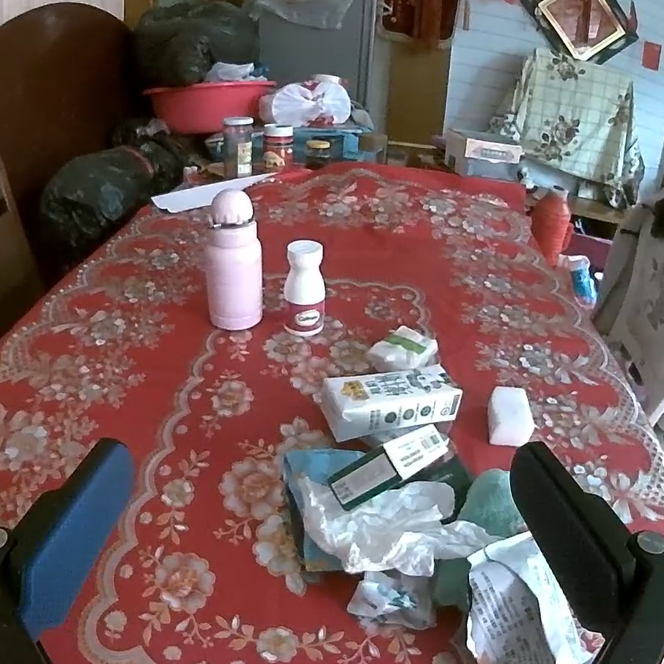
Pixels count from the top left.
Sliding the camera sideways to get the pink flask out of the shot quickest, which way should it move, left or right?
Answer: right
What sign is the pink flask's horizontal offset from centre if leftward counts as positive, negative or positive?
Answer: positive
